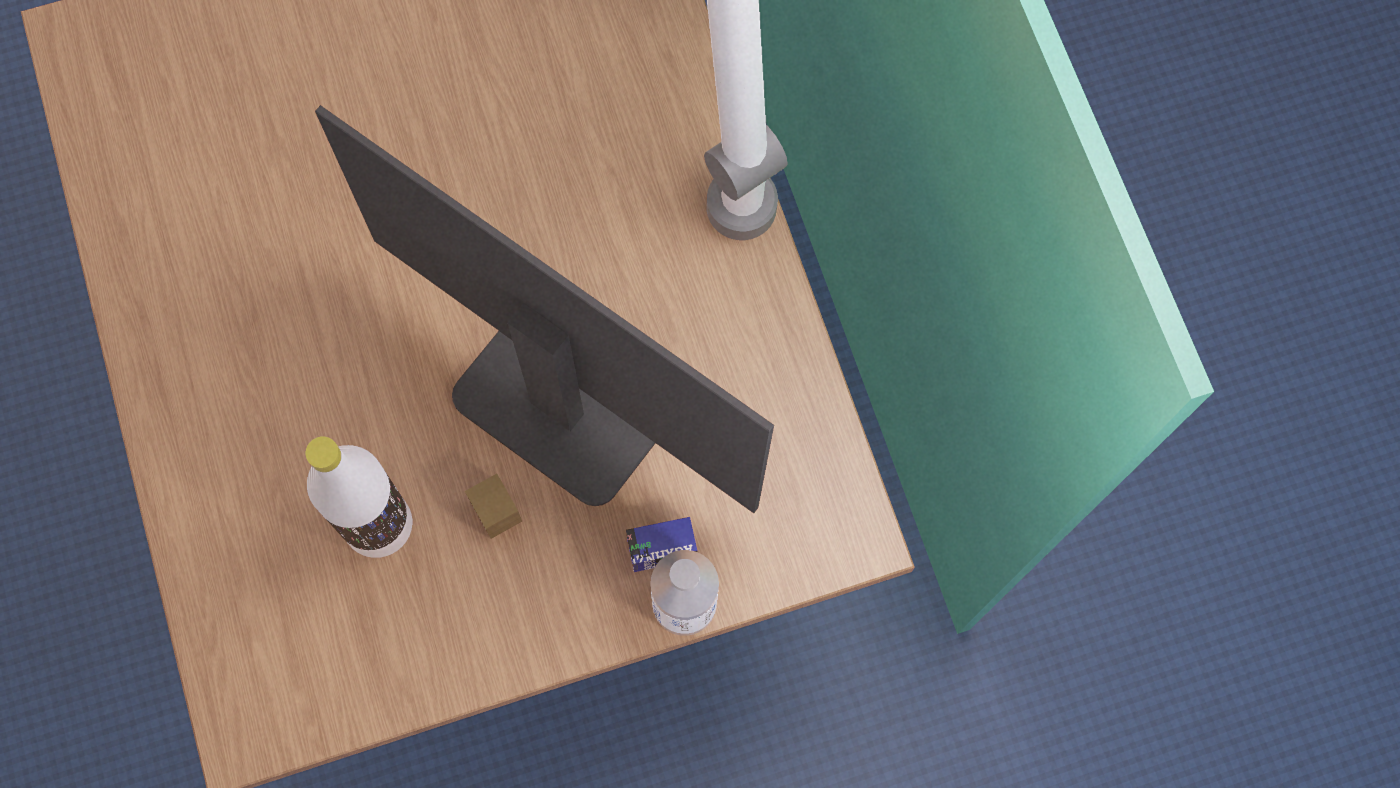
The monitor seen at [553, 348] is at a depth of 1.62 m.
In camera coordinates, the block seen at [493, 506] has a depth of 1.81 m.
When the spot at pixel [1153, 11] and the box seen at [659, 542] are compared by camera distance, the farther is the spot at pixel [1153, 11].
